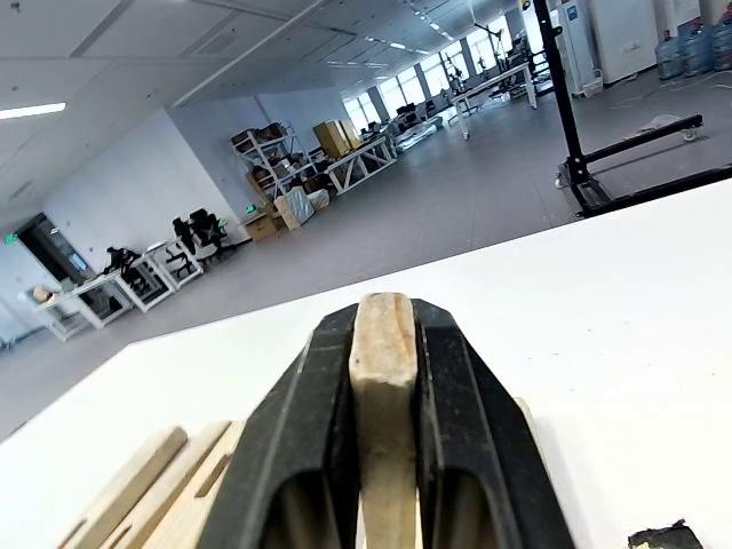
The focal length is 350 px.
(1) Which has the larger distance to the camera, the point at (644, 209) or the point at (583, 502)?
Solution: The point at (644, 209).
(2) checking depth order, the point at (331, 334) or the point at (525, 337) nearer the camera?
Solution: The point at (331, 334).
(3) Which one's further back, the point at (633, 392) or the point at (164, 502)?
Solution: The point at (164, 502).
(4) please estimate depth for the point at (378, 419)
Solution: Around 65 millimeters.
